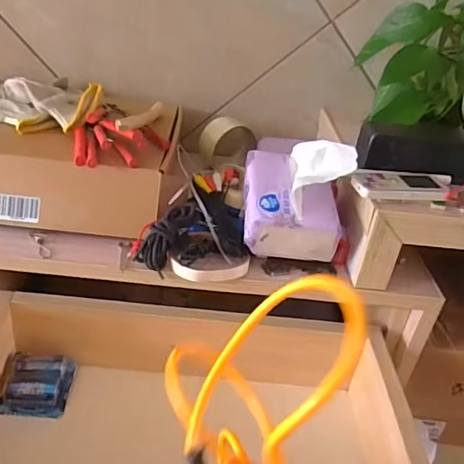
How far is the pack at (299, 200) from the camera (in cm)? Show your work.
Edges: (299, 141), (300, 260)
Real size ≈ 13.9 cm
Size in the image = √((300 - 299)² + (260 - 141)²) = 119 px
Focal length ≈ 500 px
Distance from the camera = focal length × real size / size in the image = 500 × 13.9 / 119 = 58.4 cm
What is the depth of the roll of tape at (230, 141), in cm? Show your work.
Edges: (197, 141), (256, 141)
Real size ≈ 9.3 cm
Size in the image = 256 - 197 = 59 px
Distance from the camera = focal length × real size / size in the image = 500 × 9.3 / 59 = 78.8 cm
